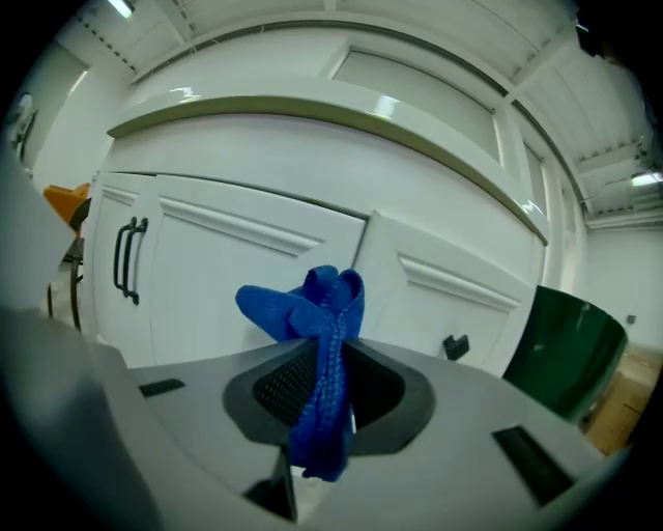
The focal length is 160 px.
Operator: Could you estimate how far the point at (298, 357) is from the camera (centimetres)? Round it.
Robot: 8 centimetres
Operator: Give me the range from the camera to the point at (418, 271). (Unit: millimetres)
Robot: 135 millimetres
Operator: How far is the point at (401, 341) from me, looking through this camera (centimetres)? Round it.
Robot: 14 centimetres
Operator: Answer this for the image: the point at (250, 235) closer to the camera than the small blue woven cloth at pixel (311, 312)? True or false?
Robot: false
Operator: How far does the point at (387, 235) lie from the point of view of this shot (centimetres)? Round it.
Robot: 13 centimetres
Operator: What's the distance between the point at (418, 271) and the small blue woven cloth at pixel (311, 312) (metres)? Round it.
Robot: 0.10 metres
